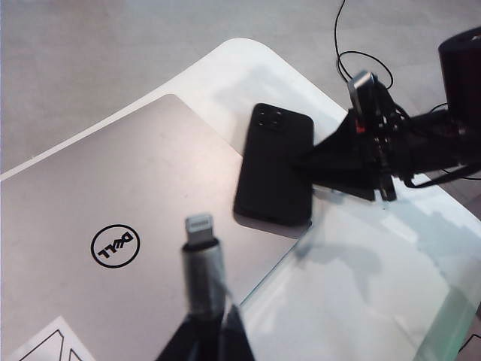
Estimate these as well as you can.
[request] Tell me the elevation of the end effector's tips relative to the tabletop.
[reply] I'd estimate 22.6 cm.
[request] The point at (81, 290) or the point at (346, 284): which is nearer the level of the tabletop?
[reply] It's the point at (346, 284).
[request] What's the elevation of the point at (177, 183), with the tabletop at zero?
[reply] Its height is 2.0 cm.
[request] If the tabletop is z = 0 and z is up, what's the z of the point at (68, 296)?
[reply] Its height is 2.1 cm.
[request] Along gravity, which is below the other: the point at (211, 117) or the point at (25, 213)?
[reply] It's the point at (211, 117).
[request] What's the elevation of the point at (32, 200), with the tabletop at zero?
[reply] Its height is 2.2 cm.
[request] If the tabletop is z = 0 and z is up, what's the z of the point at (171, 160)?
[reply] It's 2.0 cm up.
